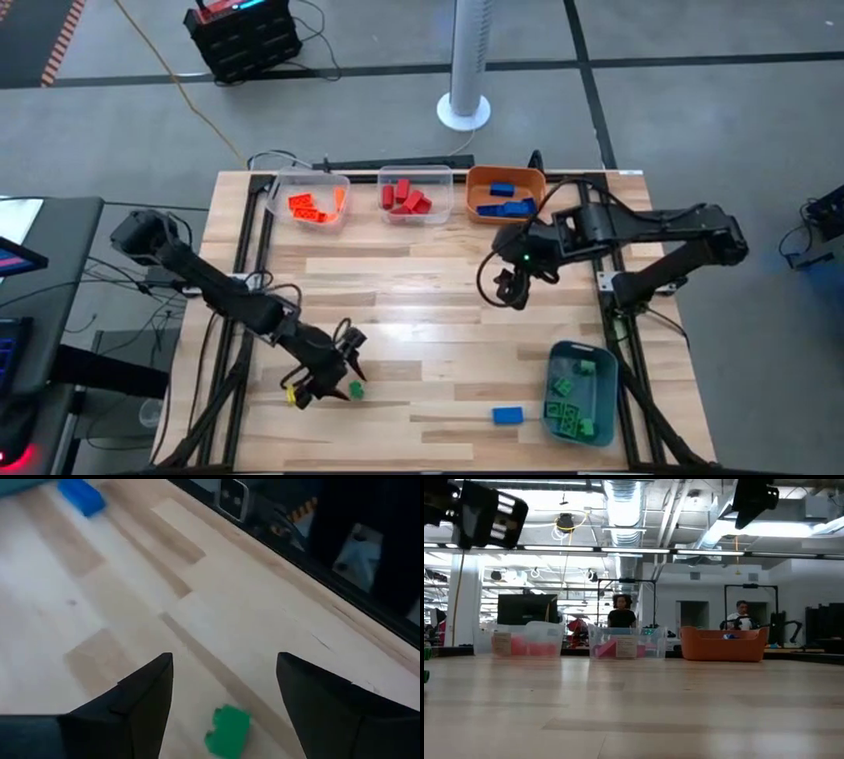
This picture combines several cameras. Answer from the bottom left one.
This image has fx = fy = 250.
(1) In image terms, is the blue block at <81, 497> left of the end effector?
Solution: Yes
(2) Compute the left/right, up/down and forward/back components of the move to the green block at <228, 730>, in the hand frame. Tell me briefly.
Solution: The fingertips need to go 0.7 cm to the right, 6.8 cm down and 3.4 cm forward.
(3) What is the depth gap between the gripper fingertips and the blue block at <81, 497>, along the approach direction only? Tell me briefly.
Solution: I'd say 26.0 cm.
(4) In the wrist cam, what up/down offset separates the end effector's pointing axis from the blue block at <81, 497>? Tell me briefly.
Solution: Shift 9.7 cm up to line up.
